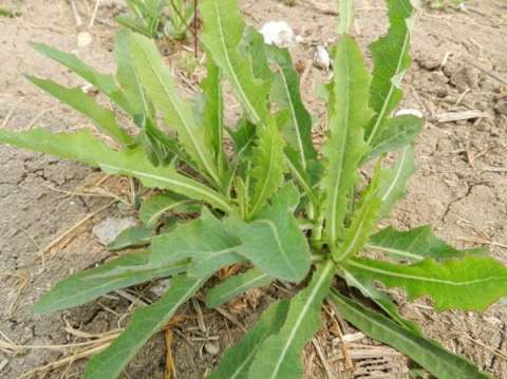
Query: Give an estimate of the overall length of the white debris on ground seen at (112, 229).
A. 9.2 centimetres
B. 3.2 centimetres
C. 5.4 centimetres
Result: B
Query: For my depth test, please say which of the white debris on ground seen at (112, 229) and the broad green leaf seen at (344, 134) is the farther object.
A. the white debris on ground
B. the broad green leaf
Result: A
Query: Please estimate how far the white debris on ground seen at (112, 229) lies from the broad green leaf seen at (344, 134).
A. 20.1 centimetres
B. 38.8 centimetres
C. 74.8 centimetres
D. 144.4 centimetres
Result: A
